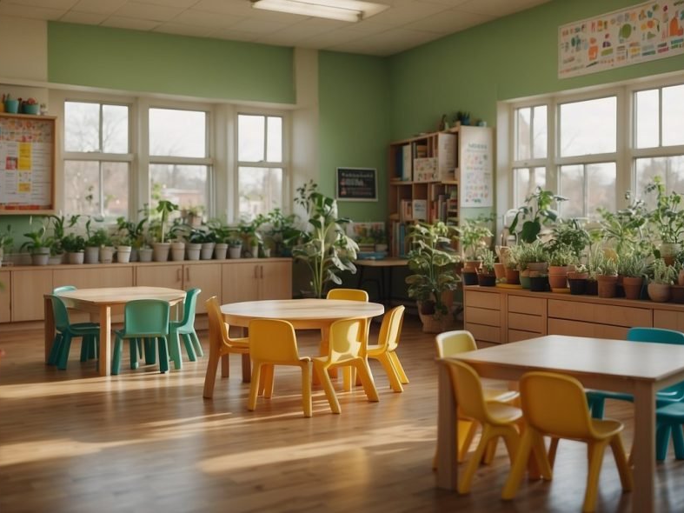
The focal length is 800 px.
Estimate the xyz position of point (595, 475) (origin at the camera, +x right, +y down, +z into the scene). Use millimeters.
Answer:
(1104, 952, 3496)

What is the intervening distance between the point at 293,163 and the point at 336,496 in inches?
286

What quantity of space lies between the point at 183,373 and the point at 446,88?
16.4ft

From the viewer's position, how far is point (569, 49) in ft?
26.2

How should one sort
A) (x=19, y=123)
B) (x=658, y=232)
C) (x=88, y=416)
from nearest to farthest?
(x=88, y=416)
(x=658, y=232)
(x=19, y=123)

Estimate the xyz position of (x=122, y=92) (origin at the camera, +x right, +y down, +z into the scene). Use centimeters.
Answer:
(-256, -191, 919)

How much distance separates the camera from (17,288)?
8248 mm

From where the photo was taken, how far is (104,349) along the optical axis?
6423 mm

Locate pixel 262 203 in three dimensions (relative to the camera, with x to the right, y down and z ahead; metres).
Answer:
(-1.04, -0.69, 10.43)

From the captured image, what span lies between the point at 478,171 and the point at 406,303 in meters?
2.16

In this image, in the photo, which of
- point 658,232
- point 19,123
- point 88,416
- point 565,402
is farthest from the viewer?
point 19,123

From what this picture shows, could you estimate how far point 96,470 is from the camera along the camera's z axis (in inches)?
159

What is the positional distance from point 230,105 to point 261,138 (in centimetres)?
62

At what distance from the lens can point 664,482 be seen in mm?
3942

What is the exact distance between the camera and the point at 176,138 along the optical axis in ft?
32.3

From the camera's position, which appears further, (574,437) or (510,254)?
(510,254)

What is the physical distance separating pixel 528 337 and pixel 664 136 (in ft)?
7.49

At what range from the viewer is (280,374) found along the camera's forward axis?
6.67m

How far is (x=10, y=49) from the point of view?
8.40 metres

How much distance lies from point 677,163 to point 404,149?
3621 mm

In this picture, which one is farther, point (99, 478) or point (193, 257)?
point (193, 257)

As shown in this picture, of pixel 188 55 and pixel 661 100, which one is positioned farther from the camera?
pixel 188 55

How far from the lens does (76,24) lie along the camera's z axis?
8760 mm
